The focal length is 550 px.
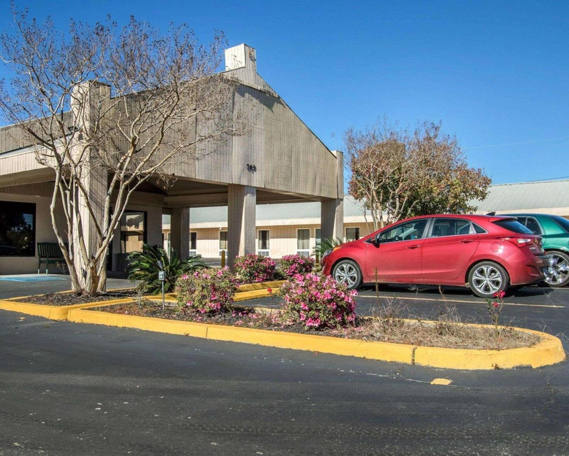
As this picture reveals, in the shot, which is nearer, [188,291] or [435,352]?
[435,352]

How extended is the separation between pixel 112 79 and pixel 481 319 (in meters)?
8.28

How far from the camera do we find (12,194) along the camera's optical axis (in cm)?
1816

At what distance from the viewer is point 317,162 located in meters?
19.5

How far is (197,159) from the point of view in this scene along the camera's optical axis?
13023 millimetres

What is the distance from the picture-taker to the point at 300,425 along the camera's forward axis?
13.6ft

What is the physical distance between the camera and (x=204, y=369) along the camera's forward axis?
5.79 meters

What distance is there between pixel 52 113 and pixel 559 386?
31.0 feet

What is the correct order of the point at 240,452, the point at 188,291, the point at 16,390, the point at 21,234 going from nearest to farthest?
the point at 240,452 < the point at 16,390 < the point at 188,291 < the point at 21,234

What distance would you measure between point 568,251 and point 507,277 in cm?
315

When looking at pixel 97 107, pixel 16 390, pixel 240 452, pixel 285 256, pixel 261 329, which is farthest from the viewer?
pixel 285 256

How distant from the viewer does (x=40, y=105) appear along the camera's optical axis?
34.8 ft

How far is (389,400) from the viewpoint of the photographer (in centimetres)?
471

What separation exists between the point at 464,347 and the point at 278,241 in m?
31.9

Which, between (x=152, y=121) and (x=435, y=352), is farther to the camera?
(x=152, y=121)

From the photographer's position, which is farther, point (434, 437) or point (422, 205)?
point (422, 205)

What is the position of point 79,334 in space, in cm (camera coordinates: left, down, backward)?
(297, 153, -789)

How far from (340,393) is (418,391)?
0.70 metres

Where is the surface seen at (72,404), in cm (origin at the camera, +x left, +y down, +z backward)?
(181, 150, -466)

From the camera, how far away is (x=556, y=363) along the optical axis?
5824mm

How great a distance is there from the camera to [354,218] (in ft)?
107

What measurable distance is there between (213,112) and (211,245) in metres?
27.2

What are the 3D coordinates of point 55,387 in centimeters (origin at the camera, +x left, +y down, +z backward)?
(216, 150, -516)
